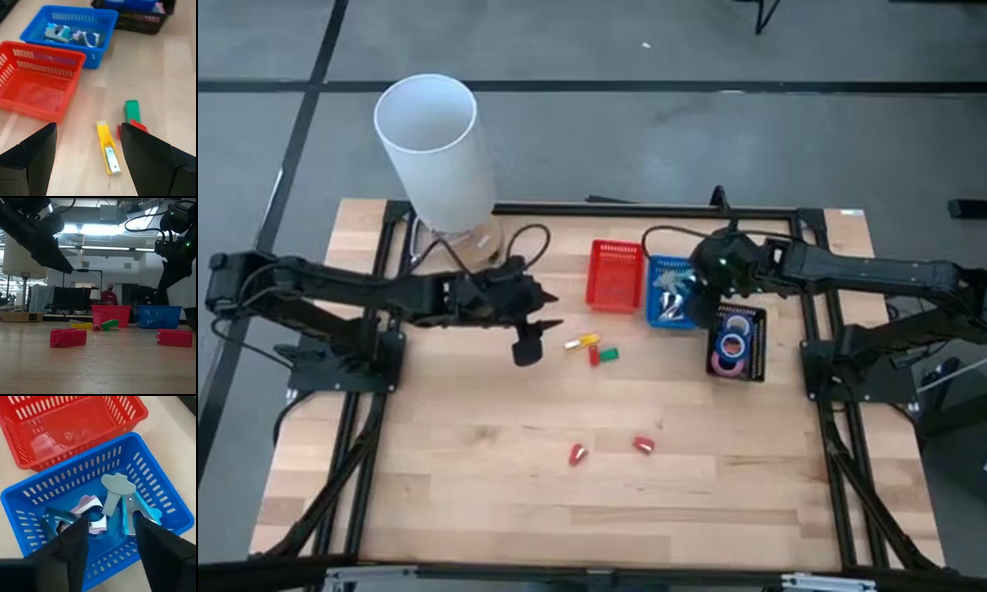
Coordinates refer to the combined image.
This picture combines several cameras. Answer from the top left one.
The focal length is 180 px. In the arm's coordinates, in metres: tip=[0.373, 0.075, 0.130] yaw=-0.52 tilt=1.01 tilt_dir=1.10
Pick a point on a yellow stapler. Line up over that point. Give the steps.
Yellow stapler: at (106, 147)
Where the gripper would land: (89, 182)
Error right in the image ≈ 0.027 m
Error up in the image ≈ 0.042 m
Image right, in the arm's axes = (cos(yaw), sin(yaw)) = (cos(-0.52), sin(-0.52)) = (0.868, -0.497)
Image up, in the arm's axes = (-sin(yaw), cos(yaw)) = (0.497, 0.868)
Move = error right × image right + error up × image up = 0.027 × (0.868, -0.497) + 0.042 × (0.497, 0.868) = (0.044, 0.023) m
New position = tip + move = (0.373, 0.075) + (0.044, 0.023) = (0.417, 0.098) m
Length of the move = √(0.044² + 0.023²) = 0.050 m
Lined up before moving (within 0.02 m)? 0.050 ≥ 0.02, so no
